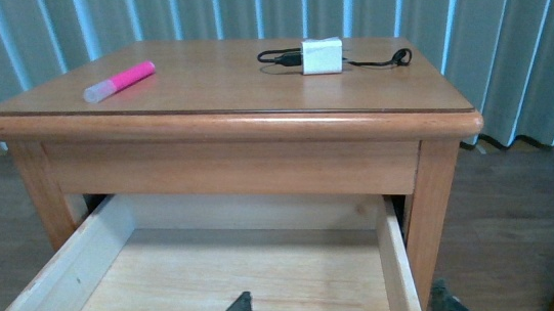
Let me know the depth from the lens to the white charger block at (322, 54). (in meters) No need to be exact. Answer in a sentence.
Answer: Along the camera's viewing axis, the white charger block at (322, 54) is 0.48 meters out.
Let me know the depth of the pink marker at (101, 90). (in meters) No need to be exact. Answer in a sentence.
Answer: Along the camera's viewing axis, the pink marker at (101, 90) is 0.41 meters out.
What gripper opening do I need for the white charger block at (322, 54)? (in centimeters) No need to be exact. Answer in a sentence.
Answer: The span of the white charger block at (322, 54) from edge to edge is 5 centimeters.
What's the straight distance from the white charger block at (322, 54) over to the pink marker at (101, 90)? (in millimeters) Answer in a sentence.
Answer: A straight line from the white charger block at (322, 54) to the pink marker at (101, 90) would be 244 millimeters long.
